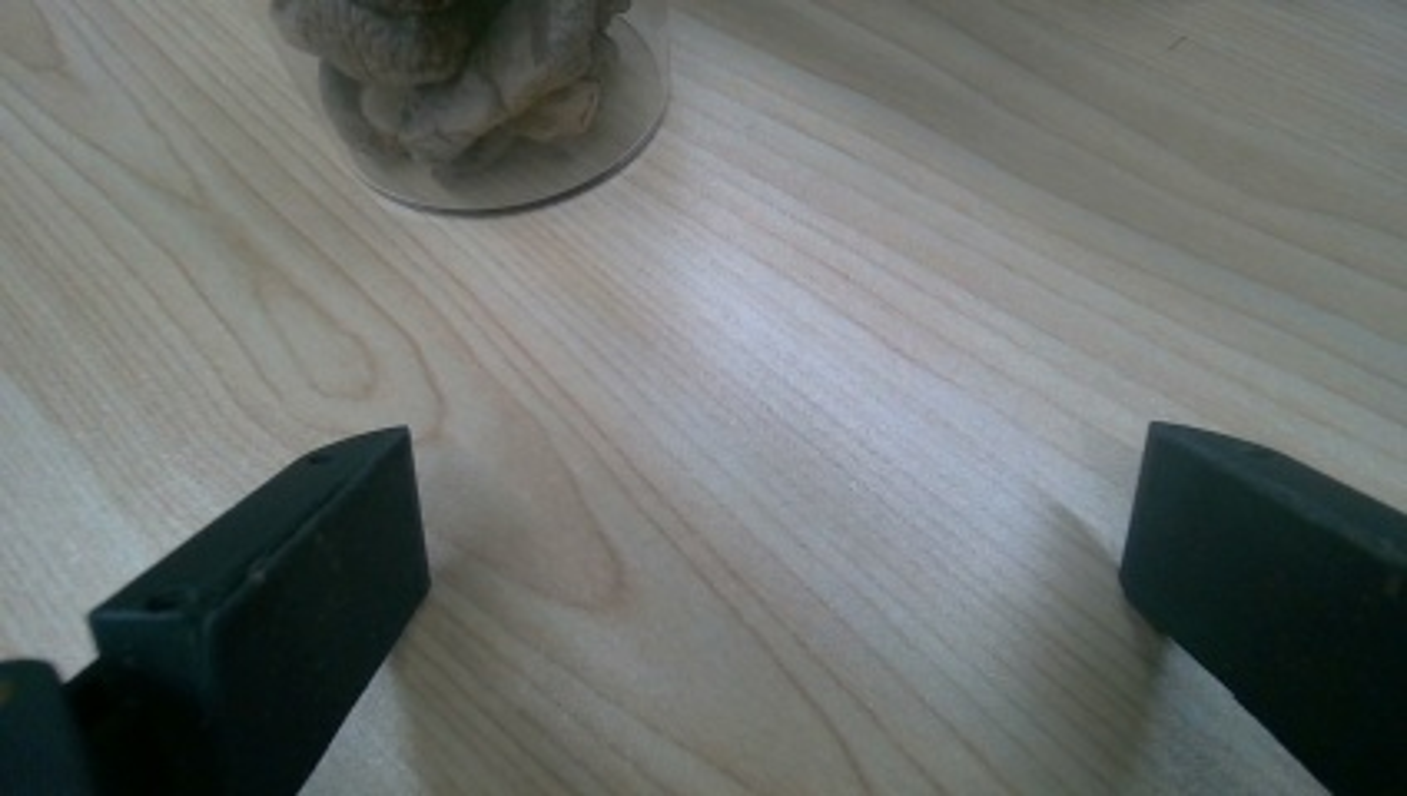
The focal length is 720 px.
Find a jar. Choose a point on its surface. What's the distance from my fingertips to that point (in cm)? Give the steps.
Where the fingertips would meet: pixel (759, 441), depth ≈ 11.2 cm
Jar: pixel (489, 101), depth ≈ 10.0 cm
Forward = object depth - fingertip depth = 10.0 - 11.2 = -1.2 cm
Right of the fingertips ≈ -3.8 cm
Down from the fingertips ≈ -4.8 cm
Total distance = sqrt(forward^2 + right^2 + down^2) = sqrt((-1.2)^2 + (-3.8)^2 + (-4.8)^2) = 6.2 cm
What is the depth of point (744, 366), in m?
0.103
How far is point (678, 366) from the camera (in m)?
0.103
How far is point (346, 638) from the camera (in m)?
0.064
